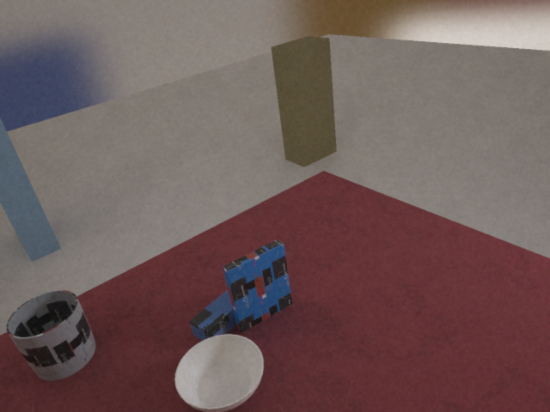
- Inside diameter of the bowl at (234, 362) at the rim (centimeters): 9.4
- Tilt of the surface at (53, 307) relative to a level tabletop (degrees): 89
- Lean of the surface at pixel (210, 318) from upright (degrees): 90
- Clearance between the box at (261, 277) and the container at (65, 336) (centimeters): 18.0
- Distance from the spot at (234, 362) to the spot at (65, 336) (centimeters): 19.6
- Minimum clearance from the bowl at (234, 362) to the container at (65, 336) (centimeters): 13.3
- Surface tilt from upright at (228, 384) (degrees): 90
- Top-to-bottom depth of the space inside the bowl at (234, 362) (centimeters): 2.7
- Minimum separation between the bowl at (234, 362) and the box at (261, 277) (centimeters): 2.9
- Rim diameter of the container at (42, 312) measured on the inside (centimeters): 7.6
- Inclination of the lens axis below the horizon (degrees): 30
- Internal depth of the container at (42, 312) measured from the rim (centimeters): 7.0
